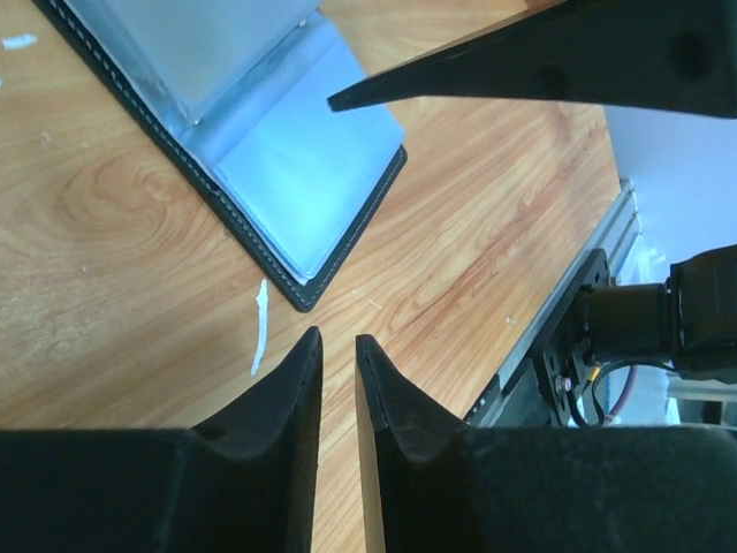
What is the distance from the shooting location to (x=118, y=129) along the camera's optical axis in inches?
5.53

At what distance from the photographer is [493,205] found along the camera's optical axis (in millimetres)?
331

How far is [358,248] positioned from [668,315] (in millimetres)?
272

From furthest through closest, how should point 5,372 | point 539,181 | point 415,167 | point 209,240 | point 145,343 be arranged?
1. point 539,181
2. point 415,167
3. point 209,240
4. point 145,343
5. point 5,372

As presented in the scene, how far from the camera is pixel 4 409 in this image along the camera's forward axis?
0.112 meters

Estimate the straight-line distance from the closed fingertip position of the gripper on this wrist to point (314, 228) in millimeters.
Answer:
53

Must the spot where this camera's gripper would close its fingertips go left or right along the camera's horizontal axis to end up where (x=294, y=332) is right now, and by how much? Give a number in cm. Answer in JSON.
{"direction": "left", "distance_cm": 2.0}

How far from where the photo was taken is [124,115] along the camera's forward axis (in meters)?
0.142

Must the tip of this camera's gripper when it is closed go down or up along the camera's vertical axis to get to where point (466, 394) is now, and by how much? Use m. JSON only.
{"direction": "down", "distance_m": 0.046}

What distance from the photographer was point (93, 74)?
5.37 inches

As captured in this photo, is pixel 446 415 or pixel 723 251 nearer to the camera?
pixel 446 415

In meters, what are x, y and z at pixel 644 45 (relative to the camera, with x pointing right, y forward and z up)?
(0.047, 0.086, 0.039)

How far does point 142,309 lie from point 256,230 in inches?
1.84

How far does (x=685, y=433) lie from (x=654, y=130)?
2.289 feet

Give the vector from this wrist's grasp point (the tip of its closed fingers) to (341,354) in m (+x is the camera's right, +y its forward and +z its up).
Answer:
(-0.003, 0.056, -0.012)

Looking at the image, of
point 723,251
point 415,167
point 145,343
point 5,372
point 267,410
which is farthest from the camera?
point 723,251

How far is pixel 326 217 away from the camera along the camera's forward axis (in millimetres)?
189

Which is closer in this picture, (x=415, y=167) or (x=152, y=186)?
(x=152, y=186)

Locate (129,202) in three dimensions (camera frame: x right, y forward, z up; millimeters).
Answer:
(-70, 141, 22)

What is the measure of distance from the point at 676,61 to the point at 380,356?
0.274 ft

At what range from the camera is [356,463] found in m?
0.206

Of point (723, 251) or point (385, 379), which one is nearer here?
point (385, 379)

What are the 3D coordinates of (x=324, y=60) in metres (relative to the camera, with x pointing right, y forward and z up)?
(-0.018, 0.199, 0.087)

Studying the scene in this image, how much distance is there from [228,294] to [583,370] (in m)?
0.325

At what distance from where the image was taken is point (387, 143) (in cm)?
22.2

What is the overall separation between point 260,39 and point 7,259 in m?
0.107

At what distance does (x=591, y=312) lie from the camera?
0.404m
